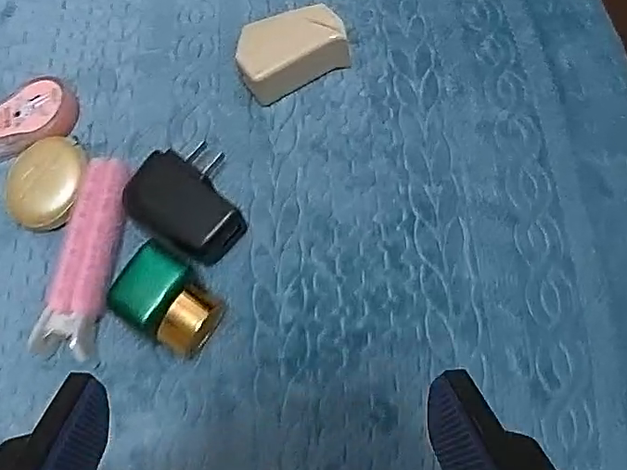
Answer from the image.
### Does a rightward nudge carry the gold round compact away from the centre or toward the centre of the image?
toward the centre

### A person facing the same way as the camera: which side of the gold round compact is the black plug adapter on for them, right or left?
right

### Numbering the items starting from the image's right edge, which gets number 1, the black plug adapter or the pink roll?
the black plug adapter

